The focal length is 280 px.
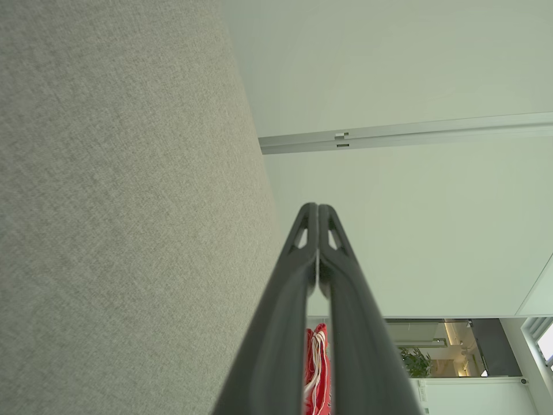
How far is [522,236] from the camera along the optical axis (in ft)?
2.679

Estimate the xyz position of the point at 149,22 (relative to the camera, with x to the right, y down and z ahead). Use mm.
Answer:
(-86, -125, 191)

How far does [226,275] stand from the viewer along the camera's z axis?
0.288 metres

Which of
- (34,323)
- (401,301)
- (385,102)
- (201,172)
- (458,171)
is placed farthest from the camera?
(401,301)

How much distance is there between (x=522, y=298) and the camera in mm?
1040

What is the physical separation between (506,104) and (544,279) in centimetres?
77.2

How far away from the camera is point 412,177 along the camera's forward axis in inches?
30.27

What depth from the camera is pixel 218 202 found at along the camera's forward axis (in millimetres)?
276

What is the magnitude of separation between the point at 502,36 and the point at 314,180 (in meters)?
0.554

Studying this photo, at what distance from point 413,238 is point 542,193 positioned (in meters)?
0.391

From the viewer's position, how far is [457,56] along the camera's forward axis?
0.545 metres

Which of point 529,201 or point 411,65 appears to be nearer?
point 411,65

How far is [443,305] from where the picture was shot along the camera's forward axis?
3.821 ft

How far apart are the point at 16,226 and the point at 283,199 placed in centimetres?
79.3

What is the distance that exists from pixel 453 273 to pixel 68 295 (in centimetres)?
116.8

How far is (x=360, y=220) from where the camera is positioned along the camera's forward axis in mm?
910

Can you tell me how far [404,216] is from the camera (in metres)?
0.869

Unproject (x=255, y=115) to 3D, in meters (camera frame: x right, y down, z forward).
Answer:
(-0.053, -0.237, 0.721)

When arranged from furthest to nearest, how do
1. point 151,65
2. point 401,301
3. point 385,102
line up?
point 401,301
point 385,102
point 151,65

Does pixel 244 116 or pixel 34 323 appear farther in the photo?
pixel 244 116

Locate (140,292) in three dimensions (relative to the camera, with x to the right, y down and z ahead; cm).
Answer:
(-8.3, 5.2, 18.3)

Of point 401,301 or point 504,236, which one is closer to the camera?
point 504,236

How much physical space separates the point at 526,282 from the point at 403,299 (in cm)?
46.9
